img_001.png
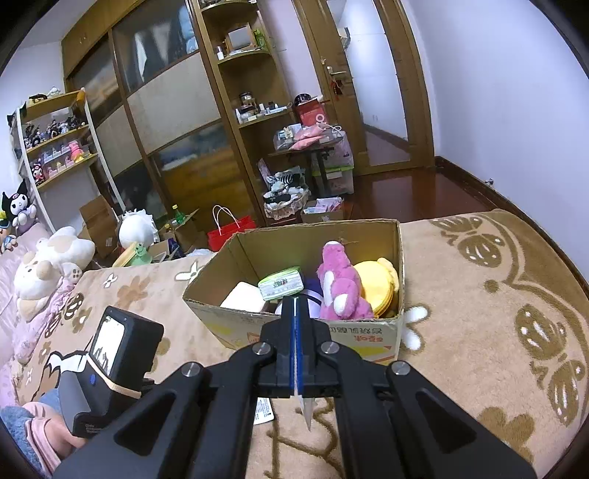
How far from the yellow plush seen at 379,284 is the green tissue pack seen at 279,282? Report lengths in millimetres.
118
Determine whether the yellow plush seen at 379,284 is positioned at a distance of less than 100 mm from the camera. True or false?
false
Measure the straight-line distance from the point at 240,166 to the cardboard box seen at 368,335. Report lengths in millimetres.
1302
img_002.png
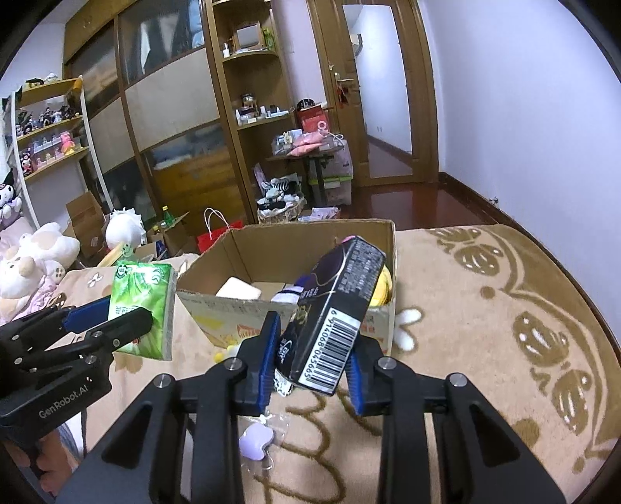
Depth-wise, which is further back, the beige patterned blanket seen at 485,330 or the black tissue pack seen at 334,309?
beige patterned blanket
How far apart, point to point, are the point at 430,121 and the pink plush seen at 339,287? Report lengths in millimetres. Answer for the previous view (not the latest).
2042
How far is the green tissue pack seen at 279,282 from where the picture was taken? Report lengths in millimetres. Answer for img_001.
274
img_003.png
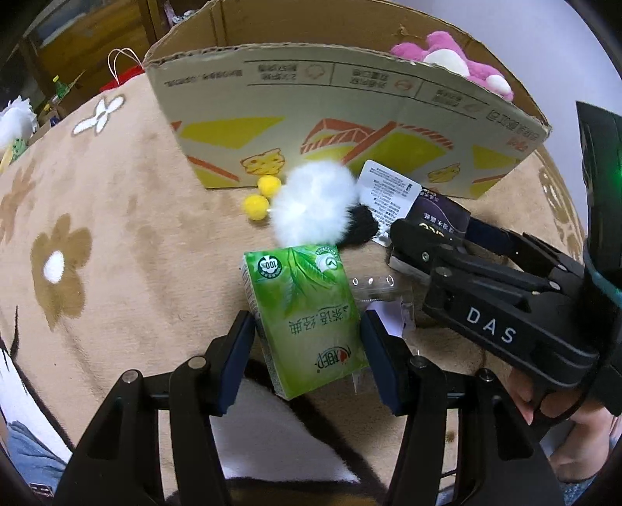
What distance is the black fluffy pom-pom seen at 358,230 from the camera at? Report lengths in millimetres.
130
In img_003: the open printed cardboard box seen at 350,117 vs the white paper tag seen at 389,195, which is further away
white paper tag
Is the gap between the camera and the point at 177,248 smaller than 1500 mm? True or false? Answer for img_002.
true
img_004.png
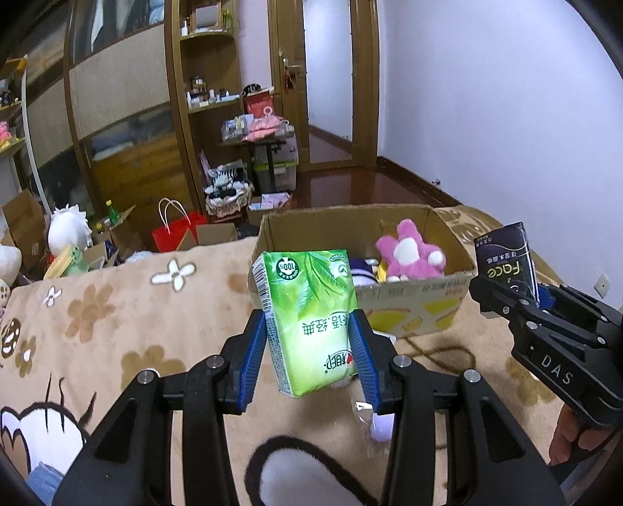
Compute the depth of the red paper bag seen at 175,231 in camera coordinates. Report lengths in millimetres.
808
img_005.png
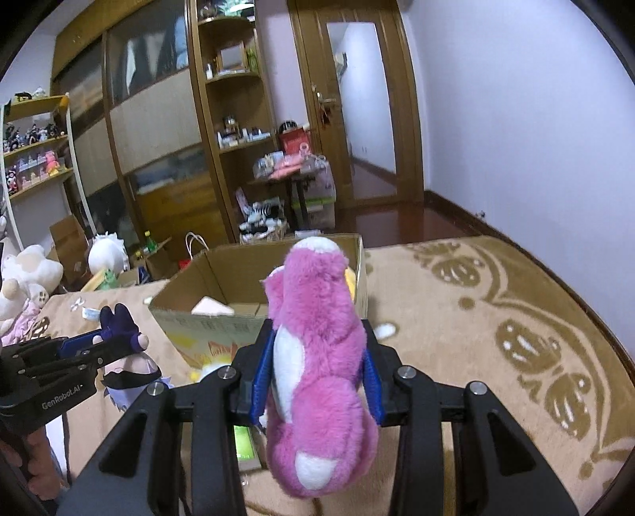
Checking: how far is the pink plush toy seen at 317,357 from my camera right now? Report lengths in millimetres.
85
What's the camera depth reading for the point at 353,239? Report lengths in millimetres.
296
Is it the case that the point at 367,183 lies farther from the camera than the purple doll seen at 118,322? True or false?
true
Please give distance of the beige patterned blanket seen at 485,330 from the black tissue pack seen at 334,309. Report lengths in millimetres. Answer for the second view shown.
261
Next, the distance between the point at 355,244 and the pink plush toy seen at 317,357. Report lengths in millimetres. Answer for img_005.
226
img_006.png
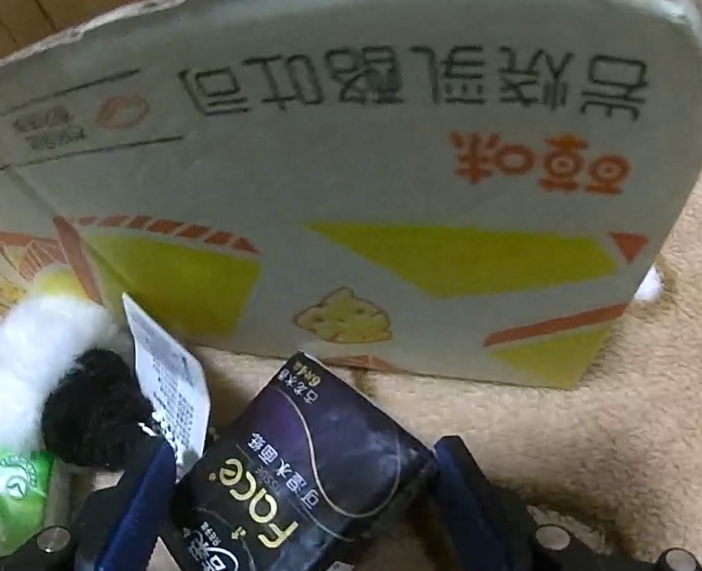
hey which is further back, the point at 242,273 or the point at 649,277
point at 649,277
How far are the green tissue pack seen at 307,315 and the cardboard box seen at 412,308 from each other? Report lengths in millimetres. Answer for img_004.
170
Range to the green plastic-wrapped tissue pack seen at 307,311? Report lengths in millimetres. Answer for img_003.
111
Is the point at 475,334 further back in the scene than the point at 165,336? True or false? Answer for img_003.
false
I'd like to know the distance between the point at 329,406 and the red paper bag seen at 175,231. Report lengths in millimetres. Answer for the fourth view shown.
827
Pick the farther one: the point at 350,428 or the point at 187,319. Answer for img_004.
point at 187,319
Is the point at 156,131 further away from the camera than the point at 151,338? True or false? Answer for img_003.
true
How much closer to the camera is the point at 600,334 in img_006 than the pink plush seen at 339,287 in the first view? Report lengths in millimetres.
118
